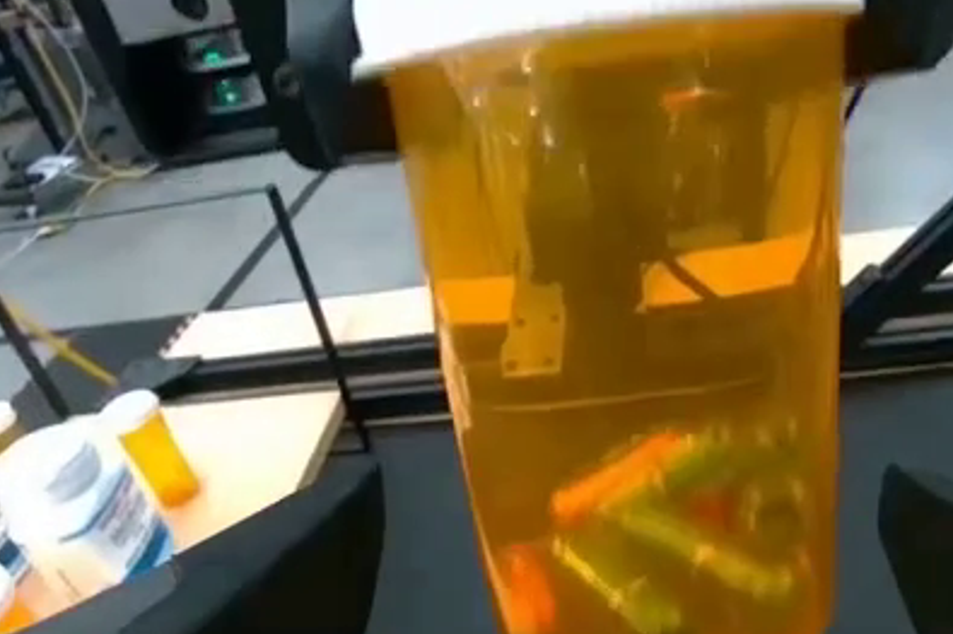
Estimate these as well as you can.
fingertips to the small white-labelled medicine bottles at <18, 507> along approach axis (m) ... 0.188
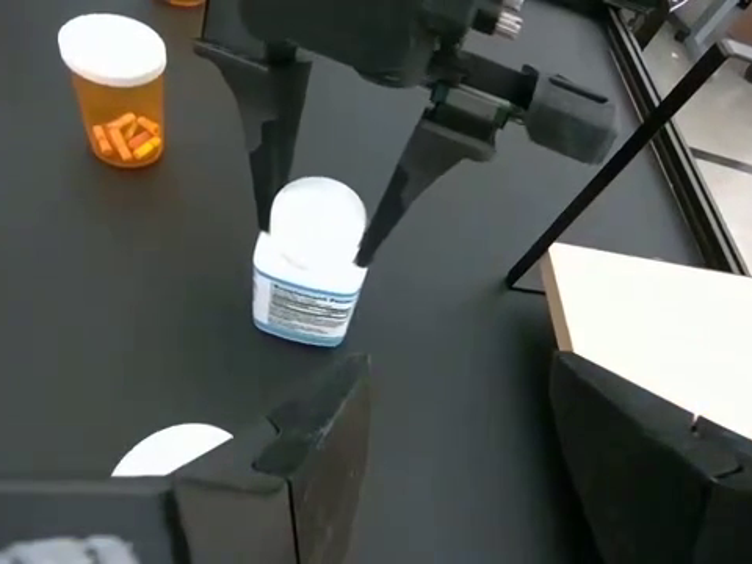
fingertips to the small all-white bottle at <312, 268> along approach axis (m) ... 0.114
